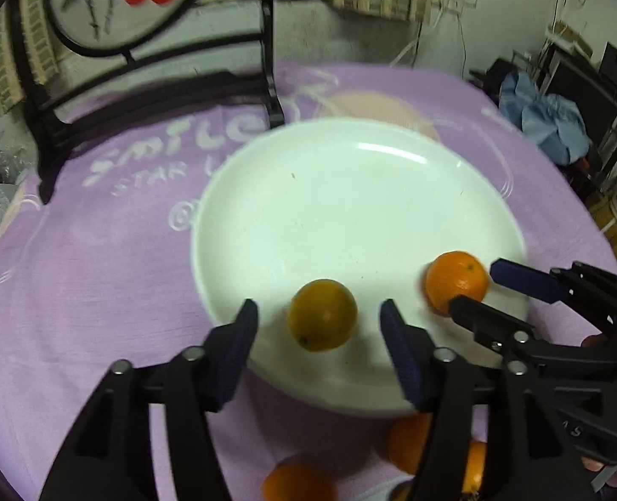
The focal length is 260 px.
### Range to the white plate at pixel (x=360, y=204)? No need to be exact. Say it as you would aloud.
Twenty-one centimetres.

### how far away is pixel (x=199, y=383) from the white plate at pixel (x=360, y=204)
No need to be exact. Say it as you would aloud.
Eighteen centimetres.

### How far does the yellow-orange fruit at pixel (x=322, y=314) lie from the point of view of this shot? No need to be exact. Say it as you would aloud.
Twelve centimetres.

